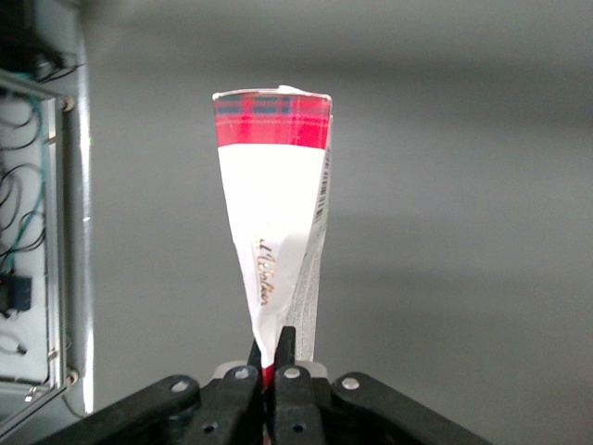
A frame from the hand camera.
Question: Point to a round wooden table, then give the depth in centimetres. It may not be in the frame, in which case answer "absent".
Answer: absent

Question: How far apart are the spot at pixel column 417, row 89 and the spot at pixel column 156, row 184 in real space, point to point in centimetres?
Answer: 46.8

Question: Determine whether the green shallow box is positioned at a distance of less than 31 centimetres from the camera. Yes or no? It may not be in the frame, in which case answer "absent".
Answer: absent

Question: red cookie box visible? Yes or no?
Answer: Yes.

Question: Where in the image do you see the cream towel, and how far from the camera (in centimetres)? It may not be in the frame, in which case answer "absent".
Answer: absent

